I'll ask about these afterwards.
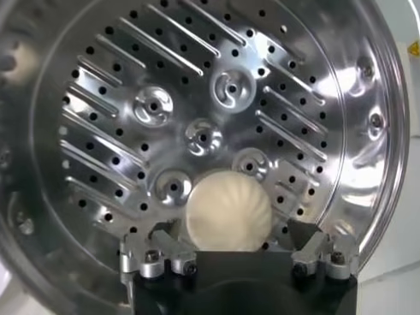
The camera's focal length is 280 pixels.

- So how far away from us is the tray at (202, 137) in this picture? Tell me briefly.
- Approximately 0.259m.
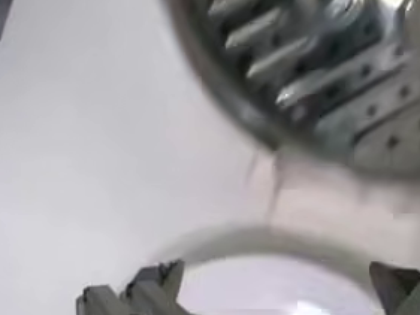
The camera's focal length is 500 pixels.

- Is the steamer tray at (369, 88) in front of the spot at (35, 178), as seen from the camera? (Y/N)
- Y
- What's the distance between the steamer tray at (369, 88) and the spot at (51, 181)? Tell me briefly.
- It comes to 0.299m.
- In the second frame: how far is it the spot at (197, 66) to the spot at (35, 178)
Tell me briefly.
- I get 0.278m.
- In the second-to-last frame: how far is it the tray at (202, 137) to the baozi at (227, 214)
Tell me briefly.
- It's about 0.073m.
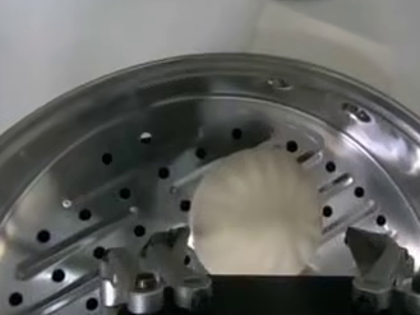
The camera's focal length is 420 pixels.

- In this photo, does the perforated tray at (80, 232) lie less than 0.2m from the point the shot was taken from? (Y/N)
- N
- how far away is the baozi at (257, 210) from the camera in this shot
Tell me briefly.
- 0.212m.
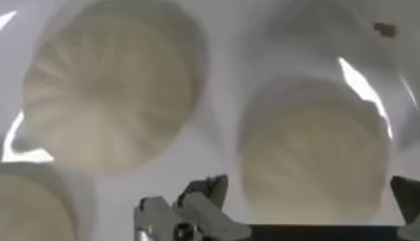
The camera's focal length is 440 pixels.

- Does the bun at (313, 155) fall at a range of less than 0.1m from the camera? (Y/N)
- N
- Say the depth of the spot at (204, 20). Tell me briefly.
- Depth: 0.232m.
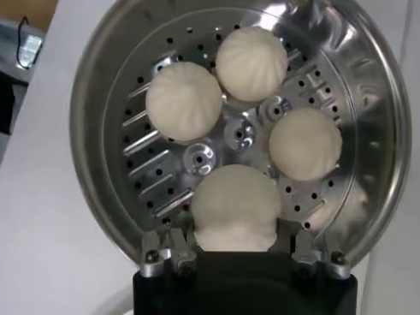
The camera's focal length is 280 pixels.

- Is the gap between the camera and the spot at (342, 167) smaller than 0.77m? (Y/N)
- Y
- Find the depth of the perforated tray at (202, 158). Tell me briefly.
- It's roughly 0.300m from the lens.
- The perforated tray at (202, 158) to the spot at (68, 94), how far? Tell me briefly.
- ~0.273m
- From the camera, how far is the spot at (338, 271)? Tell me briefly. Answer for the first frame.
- Close to 0.145m.
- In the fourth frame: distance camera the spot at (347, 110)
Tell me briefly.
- It's 0.230m away.
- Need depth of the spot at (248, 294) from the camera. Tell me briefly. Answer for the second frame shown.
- Its depth is about 0.427m.
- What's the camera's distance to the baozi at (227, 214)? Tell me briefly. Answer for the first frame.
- 0.241m, roughly.
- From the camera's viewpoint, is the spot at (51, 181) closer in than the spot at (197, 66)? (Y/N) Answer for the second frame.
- N
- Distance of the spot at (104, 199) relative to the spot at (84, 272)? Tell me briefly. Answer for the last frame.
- Around 0.243m, point to point.
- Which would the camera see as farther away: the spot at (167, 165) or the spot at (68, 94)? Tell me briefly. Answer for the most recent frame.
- Farther: the spot at (68, 94)
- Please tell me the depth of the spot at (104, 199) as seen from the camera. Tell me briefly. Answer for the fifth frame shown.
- About 0.233m from the camera.
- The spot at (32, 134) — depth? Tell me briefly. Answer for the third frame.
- 0.184m, roughly.
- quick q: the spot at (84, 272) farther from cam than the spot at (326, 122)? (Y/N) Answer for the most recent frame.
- Y
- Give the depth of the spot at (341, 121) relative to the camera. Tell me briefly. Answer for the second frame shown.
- The camera is 0.304m from the spot at (341, 121).
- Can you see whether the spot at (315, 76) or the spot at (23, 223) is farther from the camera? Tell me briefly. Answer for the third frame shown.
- Probably the spot at (23, 223).
